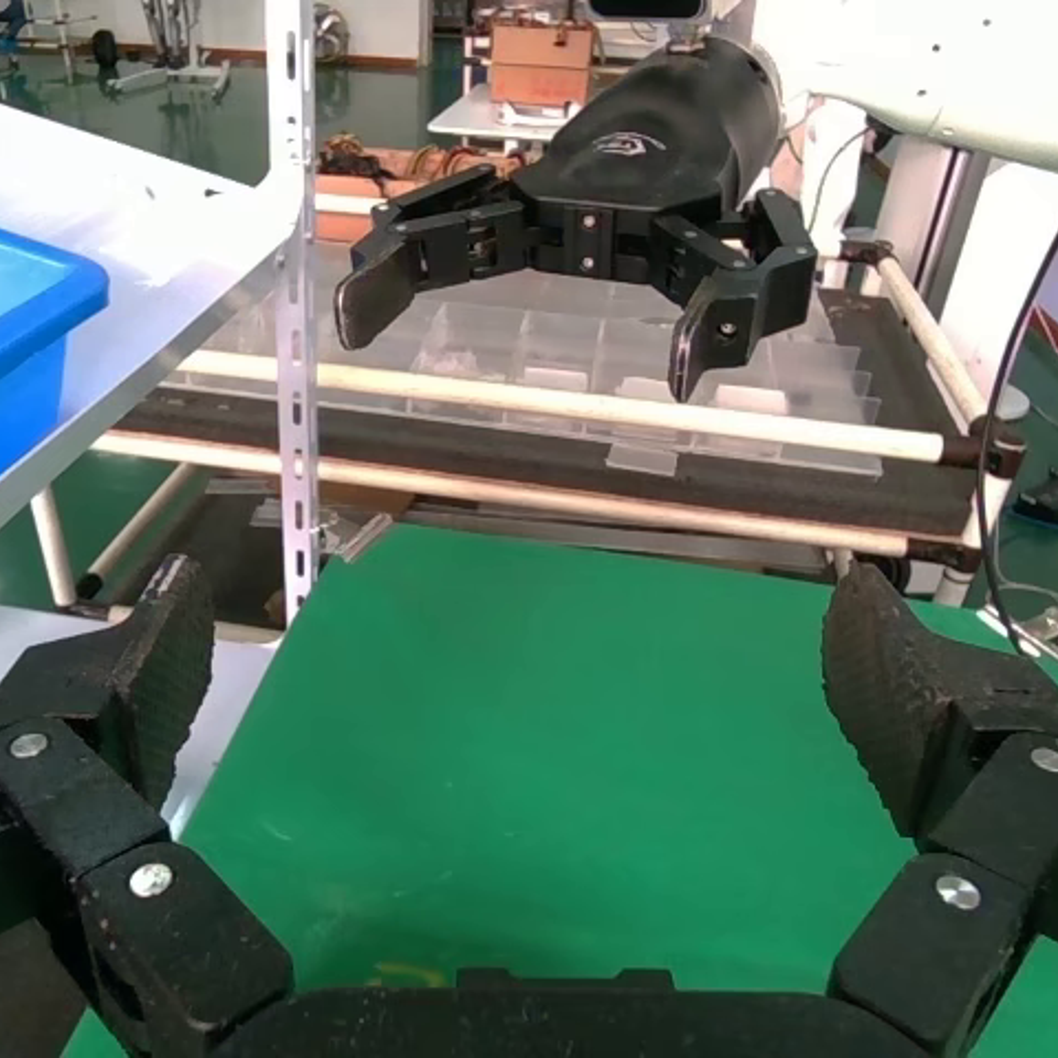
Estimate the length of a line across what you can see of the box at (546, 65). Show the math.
Actual size ≈ 29.4 cm
Endpoints: (492, 65), (591, 65)
Size in pixels = 591 - 492 = 99 px
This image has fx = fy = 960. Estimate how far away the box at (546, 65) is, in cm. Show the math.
Depth = focal length · actual size / size in pixels = 960 · 29.4 / 99 = 285.1 cm
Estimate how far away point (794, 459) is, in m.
0.916
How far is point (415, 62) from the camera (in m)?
5.003
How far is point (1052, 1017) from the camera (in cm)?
45.6
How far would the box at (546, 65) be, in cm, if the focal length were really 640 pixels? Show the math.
Depth = focal length · actual size / size in pixels = 640 · 29.4 / 99 = 190.1 cm
